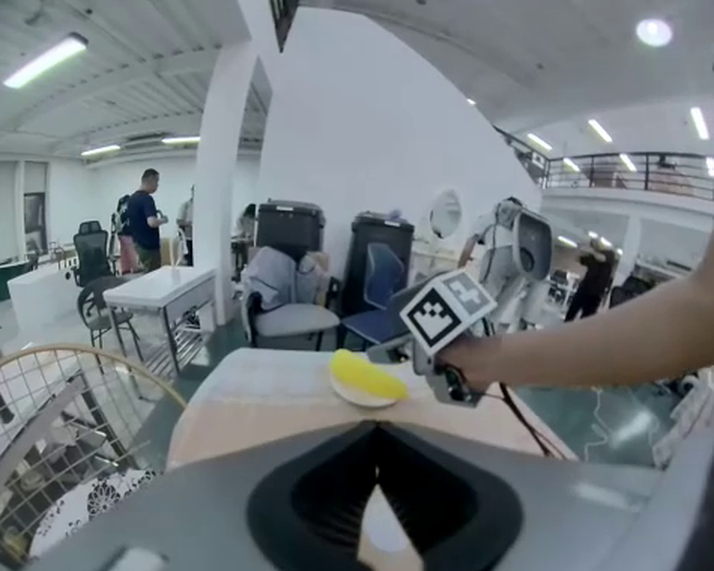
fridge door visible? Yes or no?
No
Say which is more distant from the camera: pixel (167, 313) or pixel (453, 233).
pixel (453, 233)
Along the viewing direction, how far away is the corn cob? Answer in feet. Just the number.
1.3
